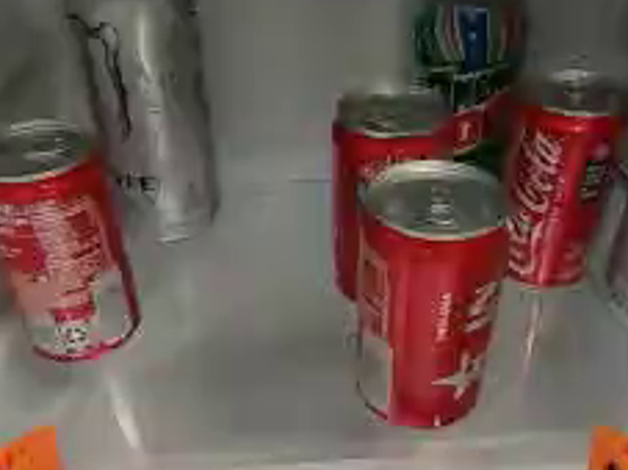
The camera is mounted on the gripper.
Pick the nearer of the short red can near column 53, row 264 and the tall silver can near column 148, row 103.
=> The short red can is closer.
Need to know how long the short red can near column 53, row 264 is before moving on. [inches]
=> Probably 4.3 inches.
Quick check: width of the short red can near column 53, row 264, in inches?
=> Around 2.0 inches across.
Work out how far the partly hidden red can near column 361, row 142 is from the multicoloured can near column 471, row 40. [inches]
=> Around 5.2 inches, point to point.
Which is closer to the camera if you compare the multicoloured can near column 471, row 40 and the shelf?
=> The shelf is nearer the lens.
